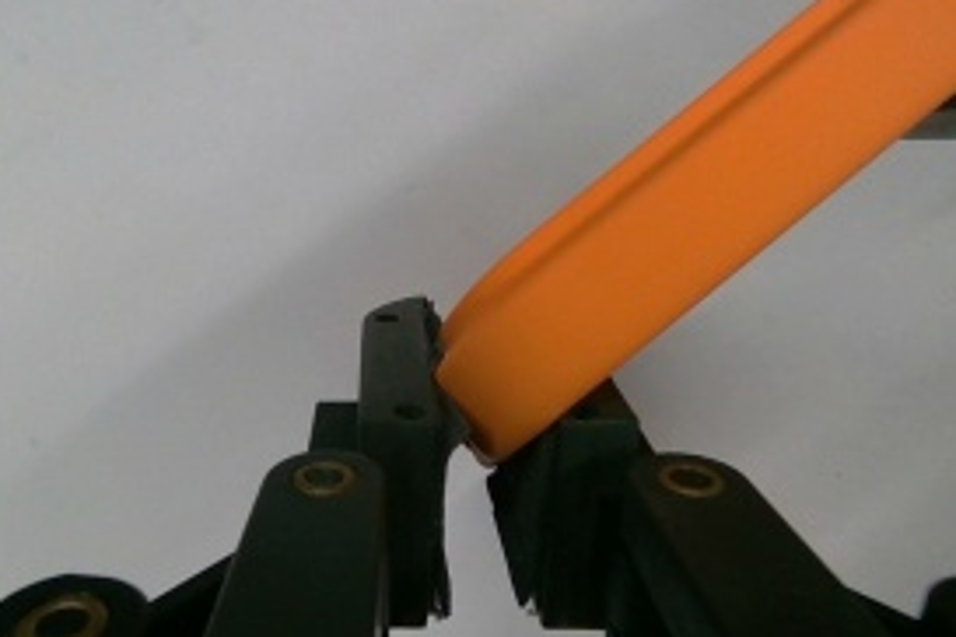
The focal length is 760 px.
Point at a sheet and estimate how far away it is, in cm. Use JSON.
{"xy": [22, 211], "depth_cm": 26.5}
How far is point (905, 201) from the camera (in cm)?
25.5
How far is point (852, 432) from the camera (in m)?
0.245
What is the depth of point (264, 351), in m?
0.255
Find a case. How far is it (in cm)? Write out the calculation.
Position in the image: (740, 173)
Edges: (694, 103), (792, 223)
Size in the image = √((792 − 694)² + (223 − 103)²) = 155 px
True size ≈ 1.8 cm
Depth = focal length × true size ÷ size in the image = 760 × 1.8 ÷ 155 = 8.8 cm
